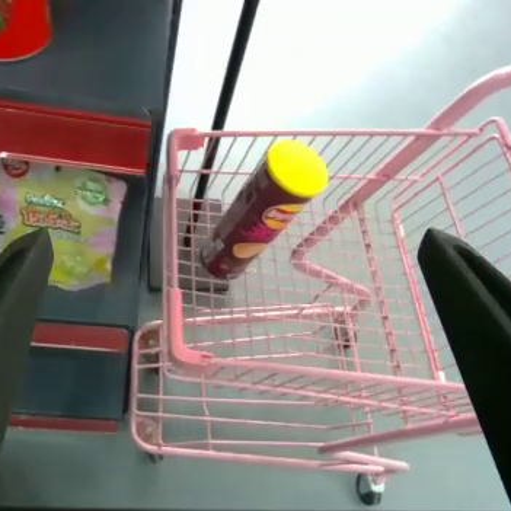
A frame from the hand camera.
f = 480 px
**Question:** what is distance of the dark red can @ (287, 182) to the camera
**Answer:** 48.3 cm.

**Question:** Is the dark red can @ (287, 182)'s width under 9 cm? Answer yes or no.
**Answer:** Yes.

